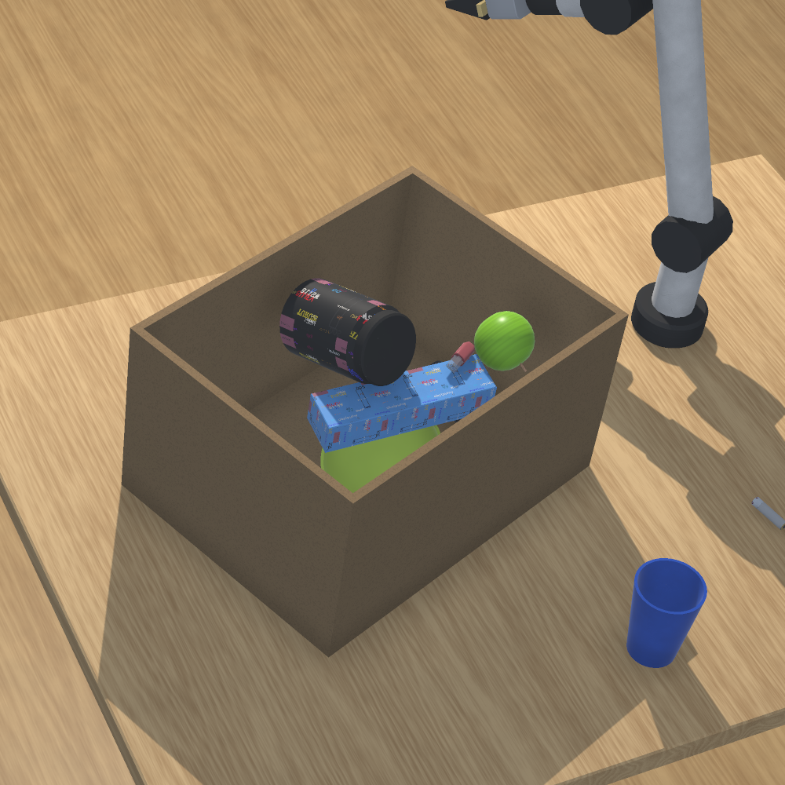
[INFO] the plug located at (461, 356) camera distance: 8 feet
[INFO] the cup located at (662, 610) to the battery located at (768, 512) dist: 1 foot
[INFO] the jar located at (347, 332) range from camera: 7 feet
